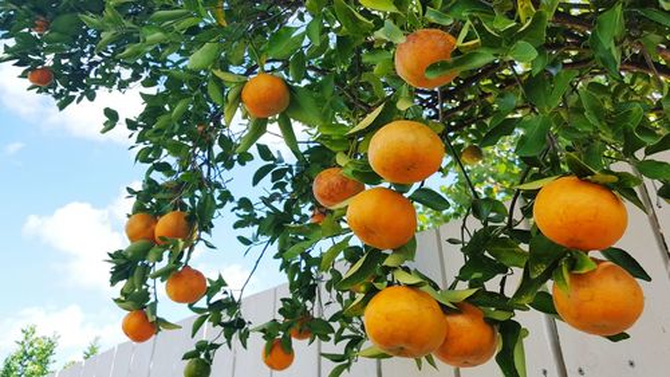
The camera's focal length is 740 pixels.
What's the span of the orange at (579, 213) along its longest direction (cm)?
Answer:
about 7.9 cm
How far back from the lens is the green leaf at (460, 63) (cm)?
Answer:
about 67.3 cm
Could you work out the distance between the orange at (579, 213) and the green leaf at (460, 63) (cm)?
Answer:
about 17.3 cm
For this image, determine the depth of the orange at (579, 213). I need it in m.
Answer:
about 0.611 m
